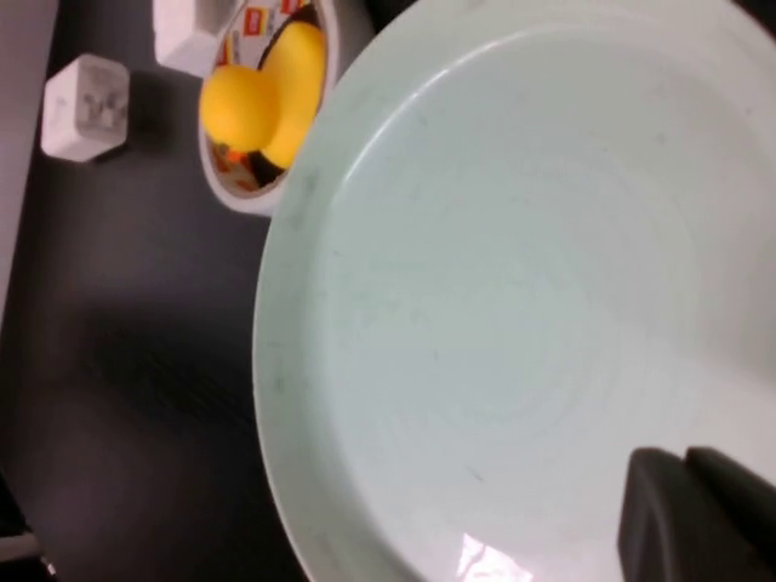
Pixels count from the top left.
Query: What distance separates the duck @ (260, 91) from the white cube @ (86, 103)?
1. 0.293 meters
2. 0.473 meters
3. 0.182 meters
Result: 3. 0.182 meters
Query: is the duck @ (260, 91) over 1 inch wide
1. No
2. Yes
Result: 2. Yes
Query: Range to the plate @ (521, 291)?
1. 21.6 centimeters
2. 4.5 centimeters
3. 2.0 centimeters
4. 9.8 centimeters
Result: 1. 21.6 centimeters
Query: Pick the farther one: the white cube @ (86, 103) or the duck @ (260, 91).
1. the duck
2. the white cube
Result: 2. the white cube
